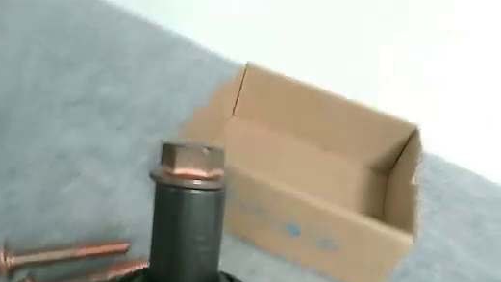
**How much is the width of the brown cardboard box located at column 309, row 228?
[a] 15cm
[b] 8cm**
a

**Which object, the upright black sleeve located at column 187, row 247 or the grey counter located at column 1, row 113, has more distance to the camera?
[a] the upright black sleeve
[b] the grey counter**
b

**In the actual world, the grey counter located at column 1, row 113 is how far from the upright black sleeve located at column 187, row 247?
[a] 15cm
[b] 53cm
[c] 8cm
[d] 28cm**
d

